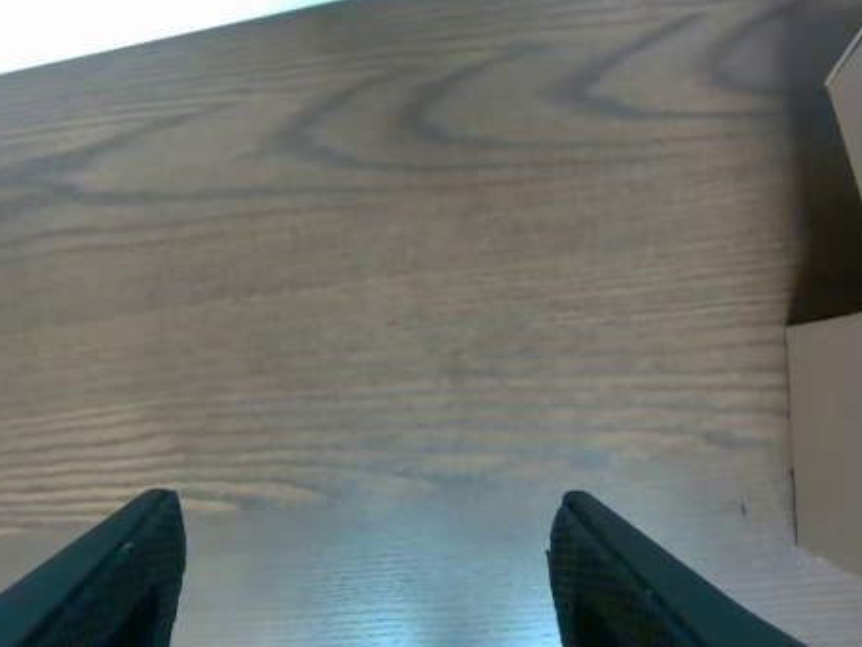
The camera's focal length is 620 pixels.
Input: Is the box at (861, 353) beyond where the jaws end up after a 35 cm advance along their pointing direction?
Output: Nope
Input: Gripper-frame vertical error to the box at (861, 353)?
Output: 8.5 cm down
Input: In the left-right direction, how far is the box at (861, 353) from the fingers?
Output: 25.3 cm right
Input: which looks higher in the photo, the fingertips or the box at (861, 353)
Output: The box at (861, 353)
